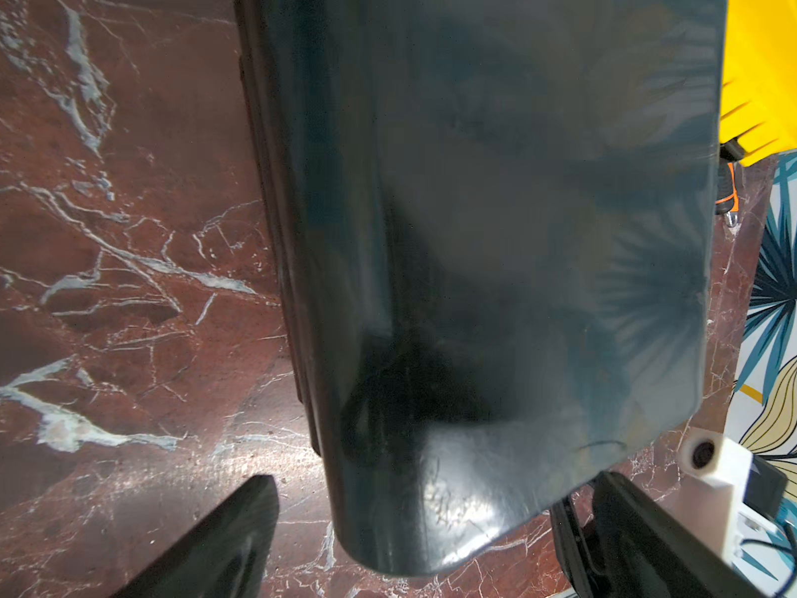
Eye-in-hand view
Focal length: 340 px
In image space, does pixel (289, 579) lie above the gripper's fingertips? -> No.
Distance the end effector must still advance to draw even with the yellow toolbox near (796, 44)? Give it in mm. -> Approx. 163 millimetres.
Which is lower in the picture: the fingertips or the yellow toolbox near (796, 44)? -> The fingertips.
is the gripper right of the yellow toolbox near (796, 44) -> no
